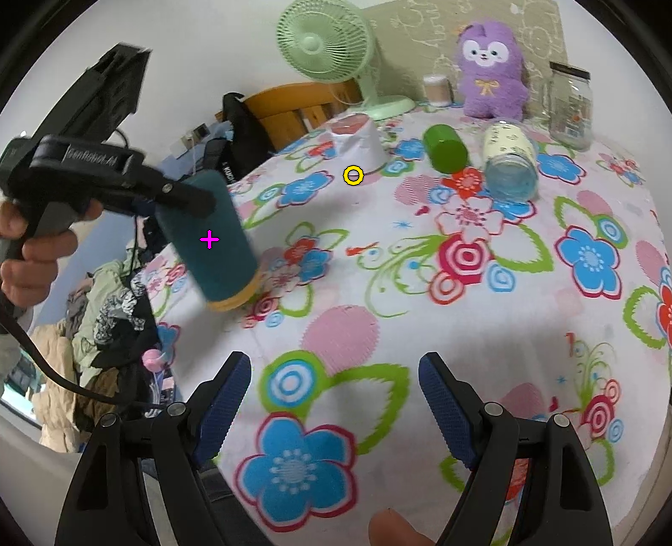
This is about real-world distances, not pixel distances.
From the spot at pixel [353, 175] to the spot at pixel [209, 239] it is 9.3 inches.
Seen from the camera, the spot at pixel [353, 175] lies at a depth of 13.6 inches.
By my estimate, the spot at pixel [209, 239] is 6.8 inches from the camera.
